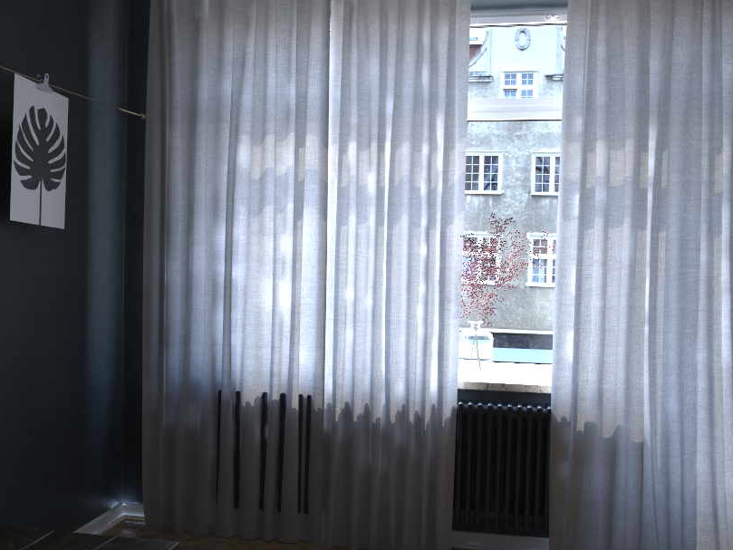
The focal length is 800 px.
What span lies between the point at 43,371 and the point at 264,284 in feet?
3.64

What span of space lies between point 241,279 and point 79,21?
4.70ft

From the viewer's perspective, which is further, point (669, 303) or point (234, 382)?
point (234, 382)

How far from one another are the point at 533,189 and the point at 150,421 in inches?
90.0

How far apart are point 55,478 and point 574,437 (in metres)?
2.39

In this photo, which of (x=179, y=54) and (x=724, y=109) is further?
(x=179, y=54)

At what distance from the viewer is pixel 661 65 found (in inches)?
144

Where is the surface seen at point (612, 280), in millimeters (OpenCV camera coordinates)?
(1113, 26, 3675)

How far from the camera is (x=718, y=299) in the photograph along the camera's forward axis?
3.57 m

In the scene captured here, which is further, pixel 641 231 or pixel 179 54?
pixel 179 54

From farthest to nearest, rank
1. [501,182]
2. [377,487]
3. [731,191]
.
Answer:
[501,182], [377,487], [731,191]

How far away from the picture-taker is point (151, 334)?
4.06 meters

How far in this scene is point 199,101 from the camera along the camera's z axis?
405 centimetres

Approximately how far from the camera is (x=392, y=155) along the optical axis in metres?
3.82

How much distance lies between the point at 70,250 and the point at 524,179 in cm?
226

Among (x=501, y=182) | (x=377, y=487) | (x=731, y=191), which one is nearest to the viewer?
(x=731, y=191)

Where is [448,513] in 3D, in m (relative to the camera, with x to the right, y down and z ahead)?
(0.40, 1.14, 3.83)

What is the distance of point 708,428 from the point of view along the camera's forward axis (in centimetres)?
360

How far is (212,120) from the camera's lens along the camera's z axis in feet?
13.1

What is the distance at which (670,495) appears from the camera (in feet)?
12.0

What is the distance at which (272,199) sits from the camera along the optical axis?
4002 millimetres

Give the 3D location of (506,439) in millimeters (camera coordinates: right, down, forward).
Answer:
(668, 791, 3849)

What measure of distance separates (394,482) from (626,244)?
61.0 inches
